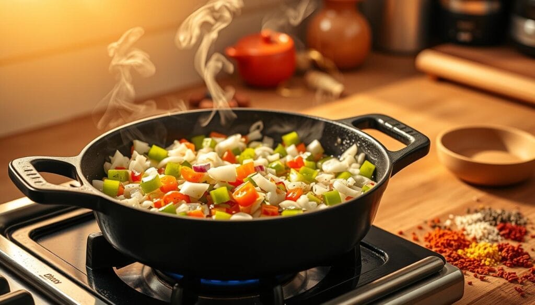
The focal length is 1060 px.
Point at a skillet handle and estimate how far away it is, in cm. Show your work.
Pixel: (48, 190)
Edge pixels: (9, 165), (102, 200)
Size in the image = sqrt((102 - 9)**2 + (200 - 165)**2) = 99 px
Physical size ~ 8.9 cm
Distance from the camera = focal length * physical size / size in the image = 1060 * 8.9 / 99 = 95.3 cm
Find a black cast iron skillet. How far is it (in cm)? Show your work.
Pixel: (210, 234)
Edge pixels: (31, 198), (426, 154)
Size in the image = sqrt((426 - 31)**2 + (198 - 154)**2) = 397 px
Physical size ~ 35.7 cm
Distance from the camera = focal length * physical size / size in the image = 1060 * 35.7 / 397 = 95.3 cm
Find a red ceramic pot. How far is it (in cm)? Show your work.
Pixel: (264, 58)
Edge pixels: (227, 55), (294, 59)
Size in the image = sqrt((294 - 227)**2 + (59 - 55)**2) = 67 px
Physical size ~ 10.2 cm
Distance from the camera = focal length * physical size / size in the image = 1060 * 10.2 / 67 = 161.4 cm
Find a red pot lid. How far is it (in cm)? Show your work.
Pixel: (262, 44)
Edge pixels: (226, 49), (292, 39)
Size in the image = sqrt((292 - 226)**2 + (49 - 39)**2) = 67 px
Physical size ~ 10.1 cm
Distance from the camera = focal length * physical size / size in the image = 1060 * 10.1 / 67 = 159.8 cm
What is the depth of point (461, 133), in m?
1.372
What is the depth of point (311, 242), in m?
0.950
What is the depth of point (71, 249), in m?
1.111
